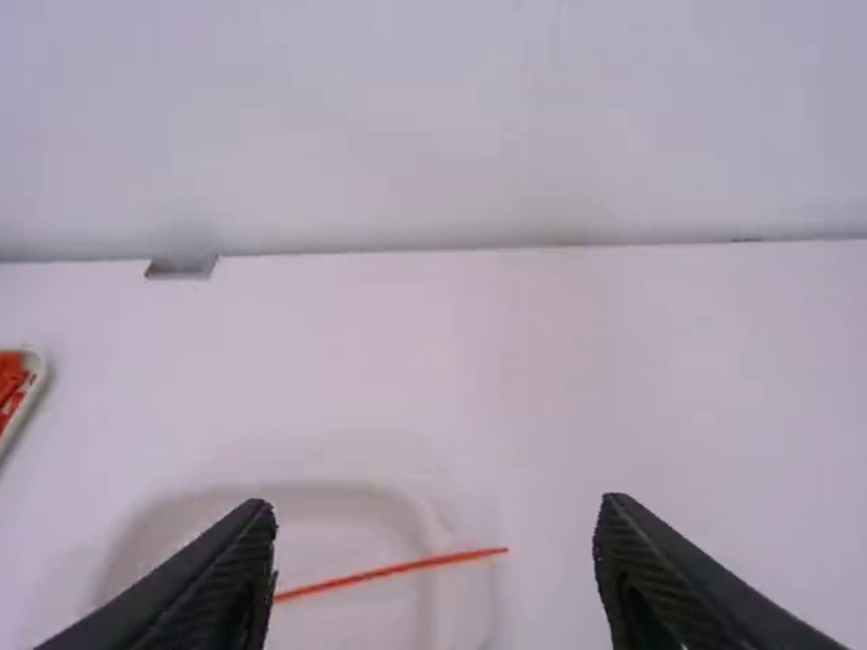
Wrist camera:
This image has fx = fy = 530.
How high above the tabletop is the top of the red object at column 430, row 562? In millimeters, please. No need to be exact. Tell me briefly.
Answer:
Its top is 39 millimetres up.
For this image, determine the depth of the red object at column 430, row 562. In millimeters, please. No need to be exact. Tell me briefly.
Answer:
That's 287 millimetres.
